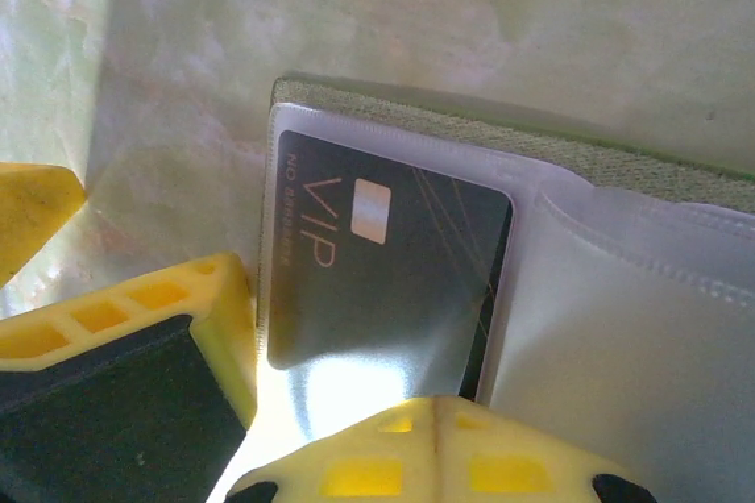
[request] Where is the card holder near (x=554, y=150) vertically relative to where my hand is pointing, in the wrist camera image?
[reply] 1.9 inches up
[request] Relative to my fingertips, how far to the side is the card holder near (x=554, y=150)?
[reply] 0.7 inches to the right
[request] depth from camera for the card holder near (x=554, y=150)
[reply] approximately 3.1 inches
